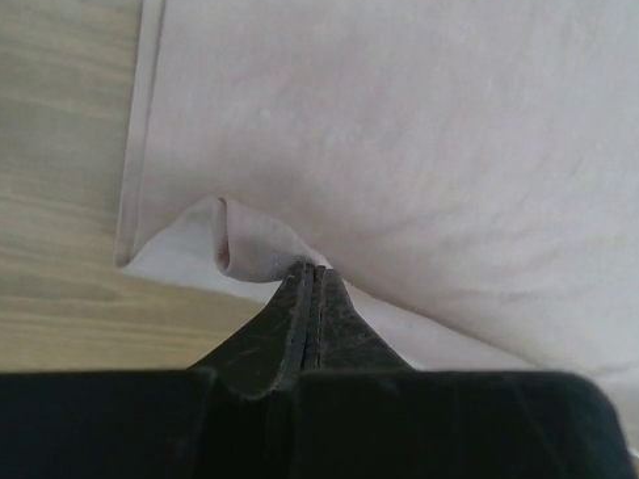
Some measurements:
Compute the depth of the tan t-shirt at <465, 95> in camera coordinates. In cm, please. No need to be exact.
23 cm
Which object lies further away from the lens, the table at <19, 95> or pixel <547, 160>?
pixel <547, 160>
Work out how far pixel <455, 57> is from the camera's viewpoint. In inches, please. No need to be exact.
9 in
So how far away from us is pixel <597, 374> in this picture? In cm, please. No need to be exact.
33 cm
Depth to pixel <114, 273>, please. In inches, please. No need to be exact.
9 in
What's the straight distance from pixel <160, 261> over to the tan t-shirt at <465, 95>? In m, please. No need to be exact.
0.16 m
